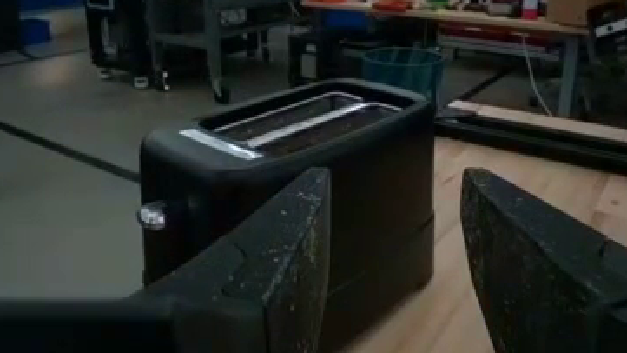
**Quick check: fingertips to the black toaster at 256,133, along the approach axis, how far?
(a) 27 cm
(b) 16 cm
(c) 45 cm**
a

**The black toaster at 256,133 sits on which side of the fingers, left or right?
(a) left
(b) right**
a

